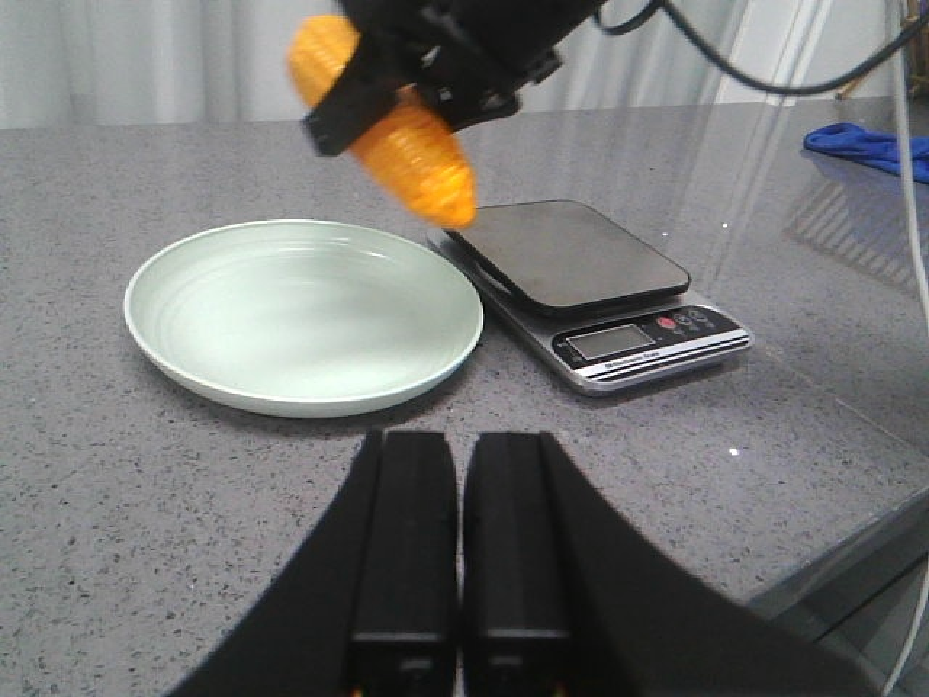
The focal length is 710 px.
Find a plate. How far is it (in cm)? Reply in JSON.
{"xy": [279, 318], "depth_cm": 42.2}
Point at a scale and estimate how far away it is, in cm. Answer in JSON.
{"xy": [604, 308], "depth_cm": 44.3}
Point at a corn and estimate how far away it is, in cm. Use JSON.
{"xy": [411, 153], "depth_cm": 33.2}
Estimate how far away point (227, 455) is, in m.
0.33
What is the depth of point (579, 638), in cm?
7.5
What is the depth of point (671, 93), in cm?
106.6
